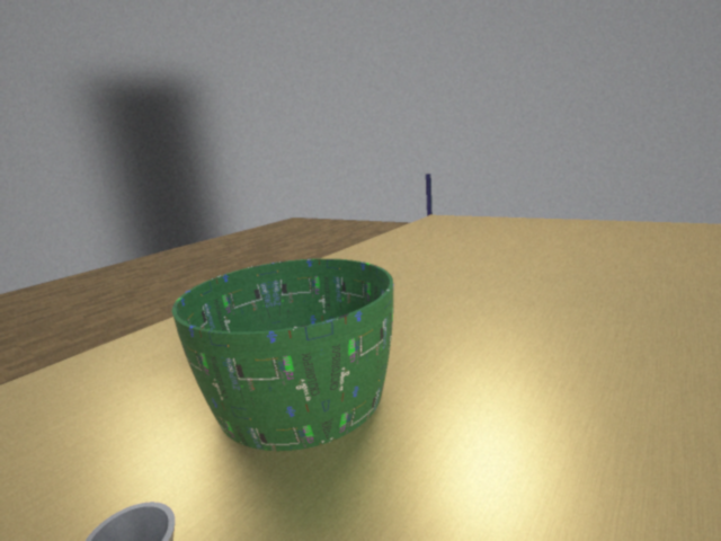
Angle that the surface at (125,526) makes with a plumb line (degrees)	15 degrees
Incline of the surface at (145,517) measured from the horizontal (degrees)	75 degrees
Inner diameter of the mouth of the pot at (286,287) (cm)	22.9 cm
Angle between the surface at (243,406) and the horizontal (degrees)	80 degrees
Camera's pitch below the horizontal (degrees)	17 degrees
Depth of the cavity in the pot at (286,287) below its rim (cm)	13.4 cm
